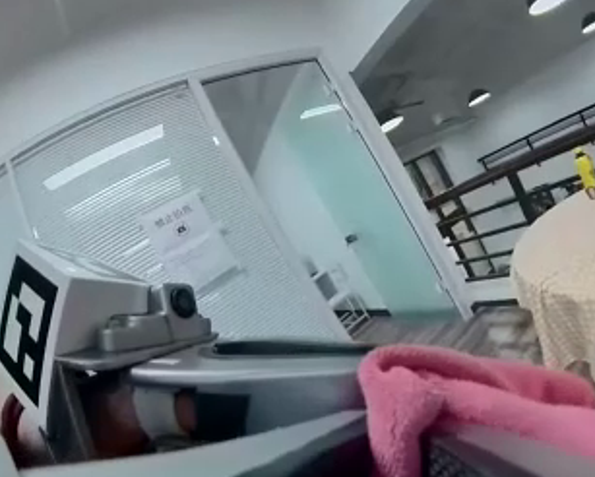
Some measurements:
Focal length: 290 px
### Is a yellow bottle in the frame? Answer yes or no.
Yes.

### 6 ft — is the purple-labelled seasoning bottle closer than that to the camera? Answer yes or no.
This image doesn't seem to have a purple-labelled seasoning bottle in it.

### Are the camera and the surface at x=313, y=121 separated by more than 11 ft? Answer yes or no.
No.

### From this vantage point, how far off is the surface at x=210, y=130, in feet? Use a full sentence.
The distance between the lens and the surface at x=210, y=130 is 6 ft.

